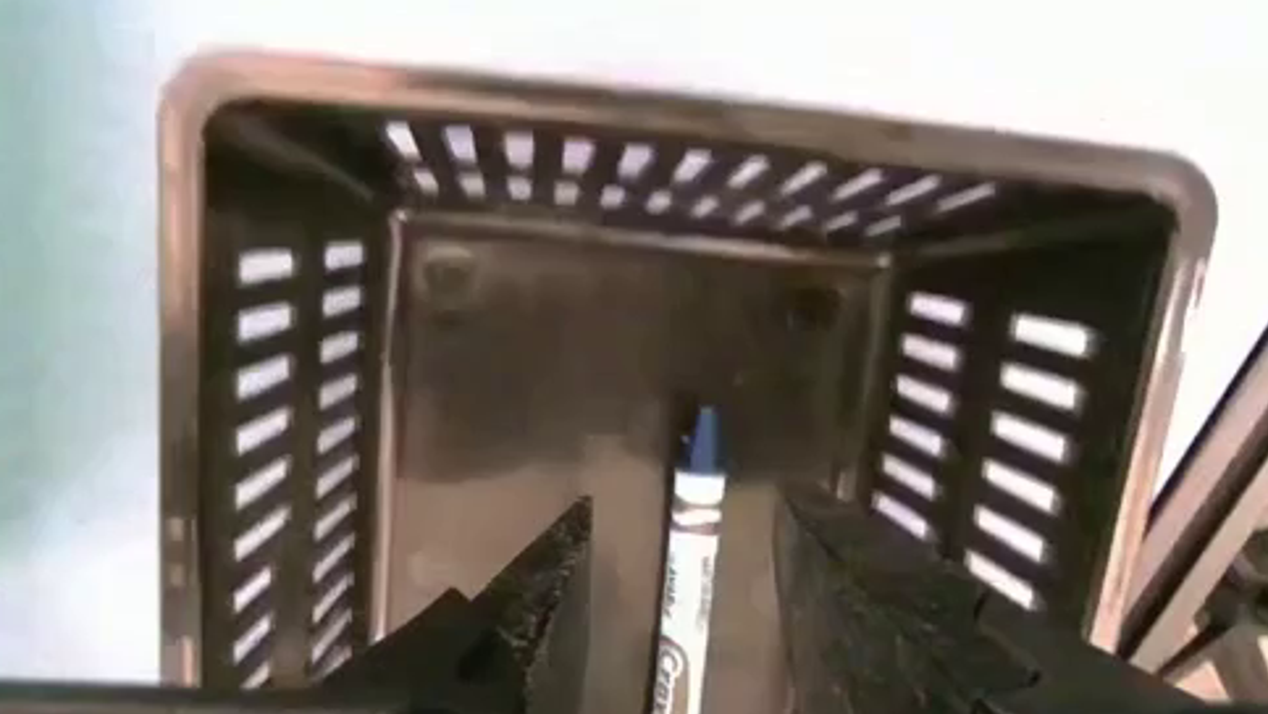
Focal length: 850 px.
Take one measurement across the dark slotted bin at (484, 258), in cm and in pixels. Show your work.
Physical size: about 11.4 cm
Edge pixels: (165, 416), (1142, 514)
Size in the image = sqrt((1142 - 165)^2 + (514 - 416)^2) = 982 px
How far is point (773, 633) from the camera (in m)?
0.163
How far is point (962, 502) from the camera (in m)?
0.127
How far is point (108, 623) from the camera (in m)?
0.160
